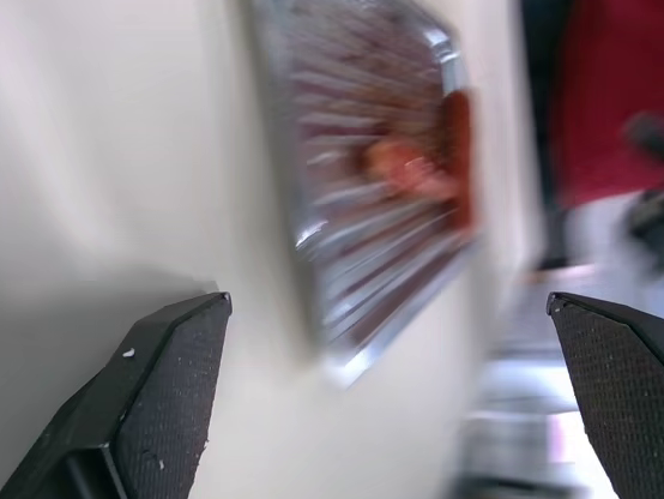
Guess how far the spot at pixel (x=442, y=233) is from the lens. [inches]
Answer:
approx. 9.1 in
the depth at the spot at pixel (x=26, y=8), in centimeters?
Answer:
approx. 7.4 cm
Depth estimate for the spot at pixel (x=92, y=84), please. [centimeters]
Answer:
approx. 8.3 cm
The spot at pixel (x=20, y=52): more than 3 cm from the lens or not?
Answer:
yes
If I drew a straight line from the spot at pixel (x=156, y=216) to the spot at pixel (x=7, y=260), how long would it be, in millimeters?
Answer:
approx. 27 mm
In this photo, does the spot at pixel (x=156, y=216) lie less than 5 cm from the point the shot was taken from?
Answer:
no
